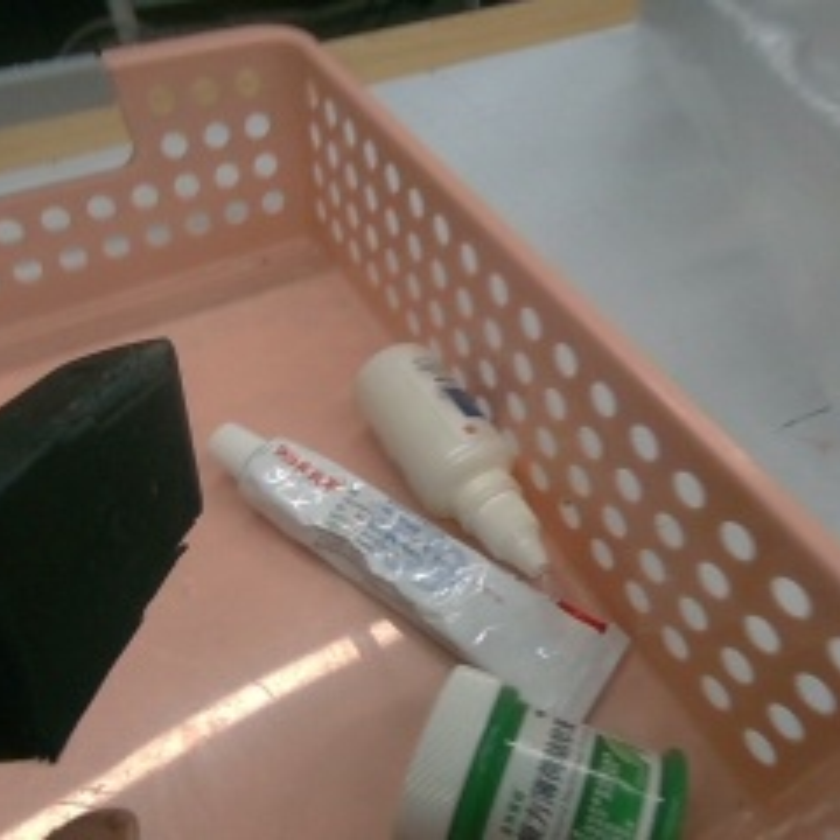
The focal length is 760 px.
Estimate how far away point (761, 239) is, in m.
0.334
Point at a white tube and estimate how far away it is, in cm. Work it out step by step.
Position in the image: (414, 568)
Endpoints: (214, 454), (603, 684)
Size in the image = sqrt((603 - 214)^2 + (684 - 454)^2) = 452 px
Real size: about 13.1 cm
Depth = focal length * real size / size in the image = 760 * 13.1 / 452 = 22.0 cm
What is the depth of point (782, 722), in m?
0.165
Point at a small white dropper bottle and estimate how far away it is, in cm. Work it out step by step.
Position in the image: (449, 449)
Endpoints: (367, 362), (548, 558)
Size in the image = sqrt((548 - 367)^2 + (558 - 362)^2) = 267 px
Real size: about 8.1 cm
Depth = focal length * real size / size in the image = 760 * 8.1 / 267 = 23.1 cm
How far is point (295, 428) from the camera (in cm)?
25.1
